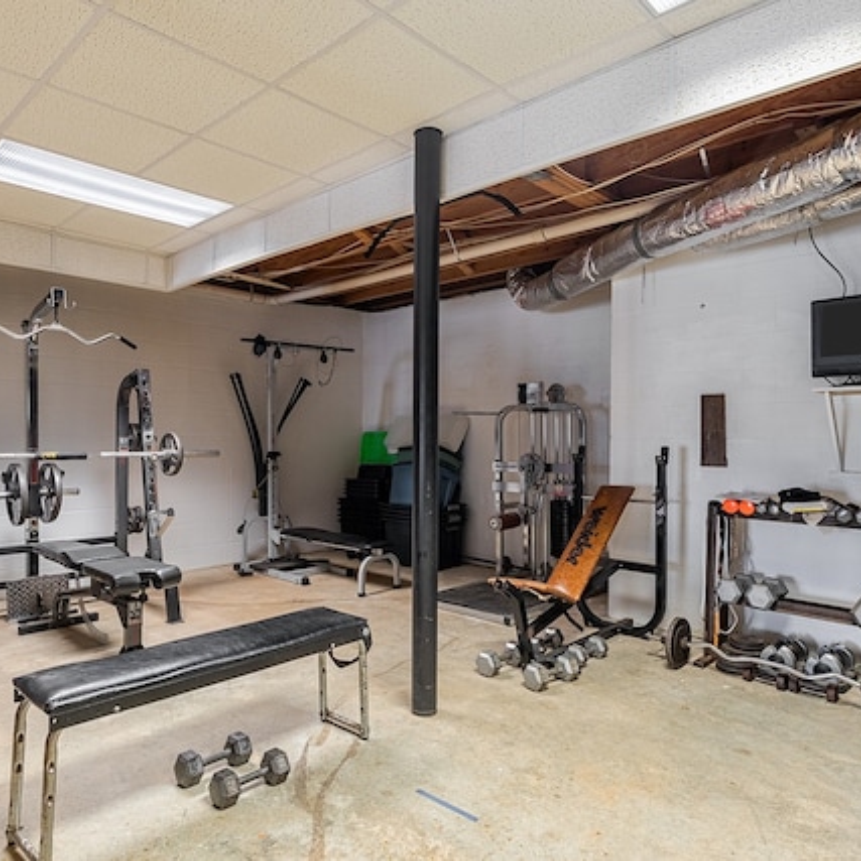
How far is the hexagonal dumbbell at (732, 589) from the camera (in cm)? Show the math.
Endpoints: (717, 583), (753, 583)
Actual size ~ 20.4 cm
Apparent size = 753 - 717 = 36 px
Focal length ~ 650 px
Distance from the camera = focal length * actual size / apparent size = 650 * 20.4 / 36 = 368.3 cm
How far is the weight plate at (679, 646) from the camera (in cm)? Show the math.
Endpoints: (679, 617), (674, 670)
Actual size ~ 29.6 cm
Apparent size = sqrt((679 - 674)**2 + (670 - 617)**2) = 53 px
Distance from the camera = focal length * actual size / apparent size = 650 * 29.6 / 53 = 363.0 cm
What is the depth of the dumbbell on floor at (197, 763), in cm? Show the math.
Endpoints: (173, 775), (251, 743)
Actual size ~ 31.7 cm
Apparent size = sqrt((251 - 173)**2 + (775 - 743)**2) = 84 px
Distance from the camera = focal length * actual size / apparent size = 650 * 31.7 / 84 = 245.3 cm
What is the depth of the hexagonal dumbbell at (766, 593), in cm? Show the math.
Endpoints: (745, 593), (786, 593)
Actual size ~ 22.1 cm
Apparent size = 786 - 745 = 41 px
Distance from the camera = focal length * actual size / apparent size = 650 * 22.1 / 41 = 350.4 cm
